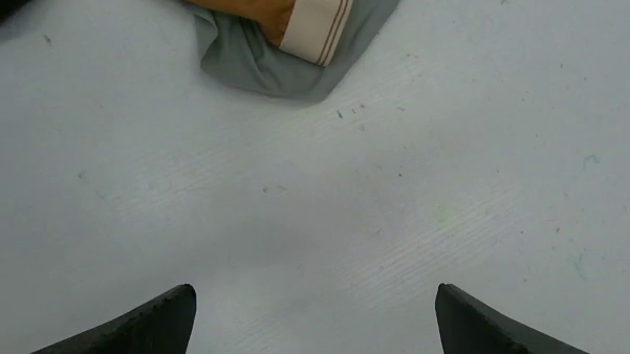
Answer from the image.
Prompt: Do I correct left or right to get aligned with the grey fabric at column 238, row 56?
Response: left

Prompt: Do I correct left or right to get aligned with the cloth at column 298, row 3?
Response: left

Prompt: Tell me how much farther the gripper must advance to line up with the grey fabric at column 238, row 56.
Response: approx. 18.5 centimetres

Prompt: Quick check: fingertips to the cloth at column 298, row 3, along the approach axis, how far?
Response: approx. 19.4 centimetres

